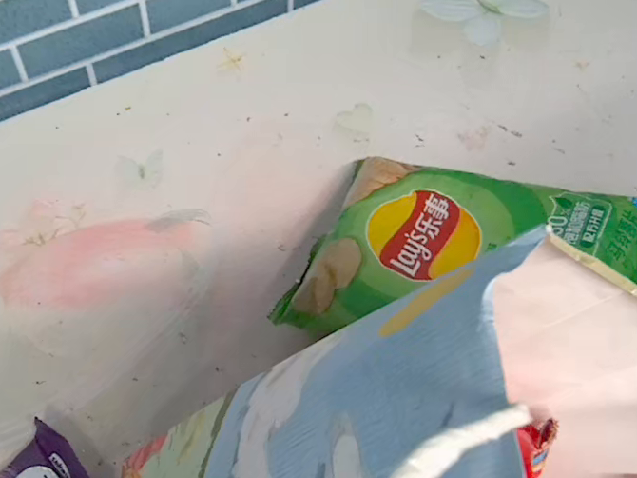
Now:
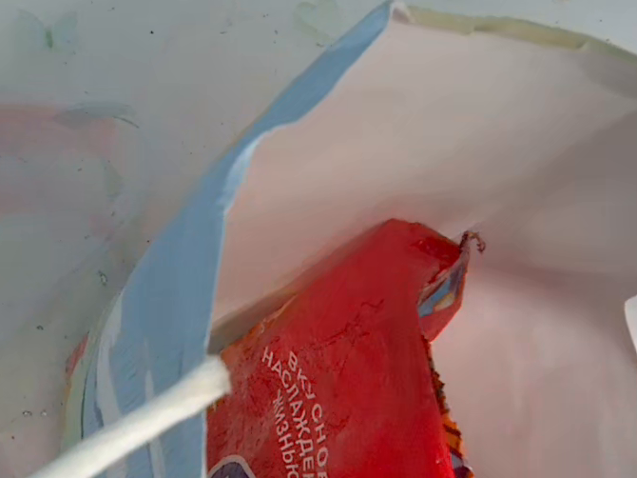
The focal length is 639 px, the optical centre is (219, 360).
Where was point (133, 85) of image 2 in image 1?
[204, 194]
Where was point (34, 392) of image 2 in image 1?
[130, 429]
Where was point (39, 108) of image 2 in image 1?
[134, 221]
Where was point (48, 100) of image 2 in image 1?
[140, 214]
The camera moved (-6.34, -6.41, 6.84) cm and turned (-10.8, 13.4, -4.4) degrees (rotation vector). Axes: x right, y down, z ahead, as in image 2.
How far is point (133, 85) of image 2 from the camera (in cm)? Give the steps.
Match in image 1: (204, 194)
Lens distortion: small, but non-square pixels can throw off triangulation
Estimated depth: about 42.5 cm
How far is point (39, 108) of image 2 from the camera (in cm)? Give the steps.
Match in image 1: (134, 221)
Lens distortion: small, but non-square pixels can throw off triangulation
Estimated depth: about 40.9 cm
